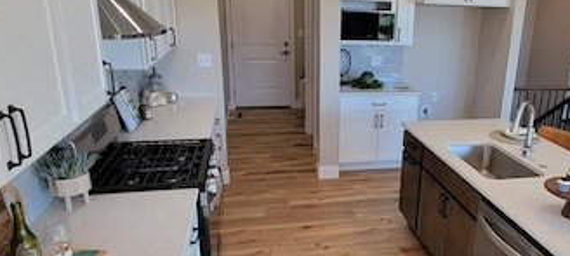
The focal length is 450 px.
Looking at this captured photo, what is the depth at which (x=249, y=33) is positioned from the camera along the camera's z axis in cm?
751

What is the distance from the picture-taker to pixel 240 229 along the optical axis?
3792mm

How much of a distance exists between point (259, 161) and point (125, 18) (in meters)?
3.28

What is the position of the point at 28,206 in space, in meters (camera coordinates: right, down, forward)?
(-1.01, 0.32, 2.06)

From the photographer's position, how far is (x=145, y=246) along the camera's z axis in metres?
1.85

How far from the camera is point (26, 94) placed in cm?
134

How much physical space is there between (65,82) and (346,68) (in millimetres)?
3919

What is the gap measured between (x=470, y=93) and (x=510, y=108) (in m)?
0.70

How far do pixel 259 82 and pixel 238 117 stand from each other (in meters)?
0.80

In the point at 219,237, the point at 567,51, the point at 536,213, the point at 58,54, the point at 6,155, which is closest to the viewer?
the point at 6,155

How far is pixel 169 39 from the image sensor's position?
3.92 metres

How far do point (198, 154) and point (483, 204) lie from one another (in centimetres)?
165

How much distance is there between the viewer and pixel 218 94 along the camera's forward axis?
4457mm

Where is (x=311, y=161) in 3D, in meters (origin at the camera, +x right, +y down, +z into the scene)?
(0.34, 0.39, 5.32)

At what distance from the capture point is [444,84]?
5466 millimetres

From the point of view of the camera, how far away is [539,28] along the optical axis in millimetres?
6802

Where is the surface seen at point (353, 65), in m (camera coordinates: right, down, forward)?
(0.82, -0.72, 5.23)

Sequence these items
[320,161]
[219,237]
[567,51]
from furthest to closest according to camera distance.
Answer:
[567,51] > [320,161] > [219,237]

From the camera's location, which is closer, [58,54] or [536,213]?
[58,54]

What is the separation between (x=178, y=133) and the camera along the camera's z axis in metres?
3.27

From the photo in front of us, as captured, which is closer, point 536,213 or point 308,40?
point 536,213

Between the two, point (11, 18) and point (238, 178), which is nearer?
point (11, 18)

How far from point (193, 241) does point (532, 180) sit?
1.76m
